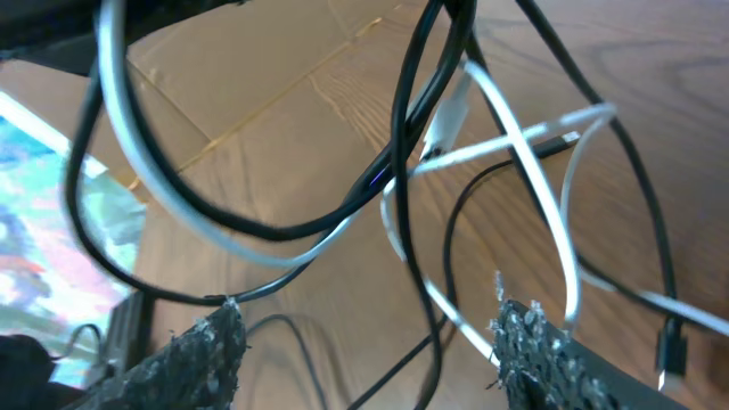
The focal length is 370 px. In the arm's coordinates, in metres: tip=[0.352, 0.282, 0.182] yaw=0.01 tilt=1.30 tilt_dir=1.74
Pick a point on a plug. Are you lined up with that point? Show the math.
Plug: pixel (672, 351)
Where the gripper would land, going straight down: below the picture
Error right in the picture ≈ 0.095 m
Error up in the picture ≈ 0.048 m
Picture right, in the arm's axes = (cos(yaw), sin(yaw)) = (cos(0.01), sin(0.01)) = (1.000, 0.010)
Picture up, in the arm's axes = (-sin(yaw), cos(yaw)) = (-0.010, 1.000)
Move = error right * picture right + error up * picture up = 0.095 * (1.000, 0.010) + 0.048 * (-0.010, 1.000) = (0.095, 0.049) m
Target = tip + move = (0.352, 0.282) + (0.095, 0.049) = (0.447, 0.331) m
Distance to move = sqrt(0.095^2 + 0.049^2) = 0.107 m
Lined up (within 0.02 m)? 0.107 >= 0.02, so no
